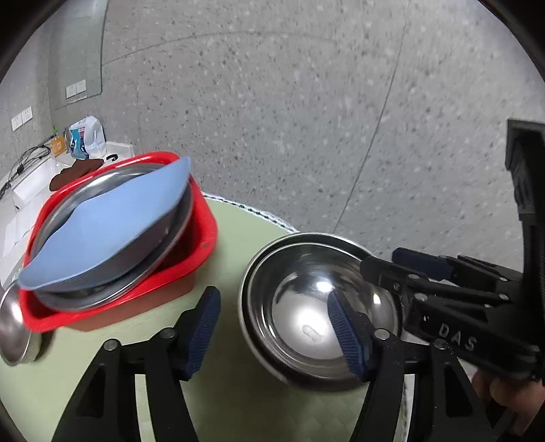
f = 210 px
Could you estimate how far pixel (x=155, y=375) is from the camera? -> roughly 0.053 m
With pixel (x=212, y=399) as zero, what's the depth of pixel (x=349, y=147)? -> roughly 0.215 m
What distance separates pixel (x=328, y=154) from the camera? -> roughly 0.386 m
Distance of pixel (x=315, y=122) from the lens? -> roughly 0.350 m
Is pixel (x=186, y=270) nearer the camera than pixel (x=416, y=126), or is it the reverse? -> pixel (x=186, y=270)
Tell me how far it is between pixel (x=155, y=375) and pixel (x=186, y=270). -> roughly 0.101 m
distance from pixel (x=349, y=147) to pixel (x=328, y=154)? -> roughly 0.045 m
